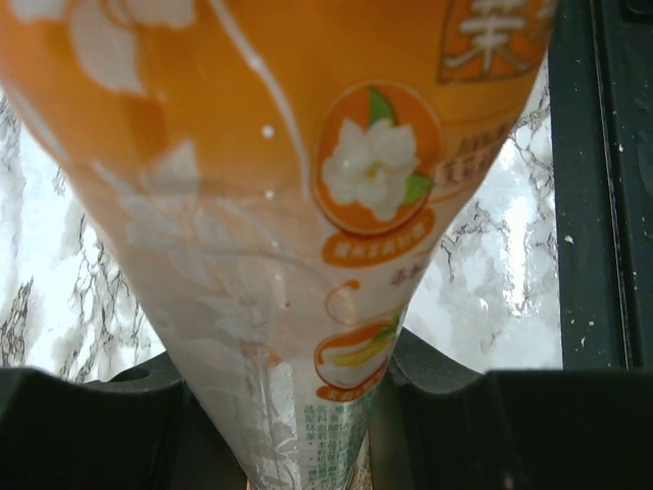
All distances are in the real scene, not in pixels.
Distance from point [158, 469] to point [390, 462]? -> 4.1 centimetres
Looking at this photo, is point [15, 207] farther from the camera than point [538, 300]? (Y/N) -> Y
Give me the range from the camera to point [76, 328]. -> 28.9 centimetres
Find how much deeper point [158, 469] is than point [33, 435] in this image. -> 2.6 centimetres
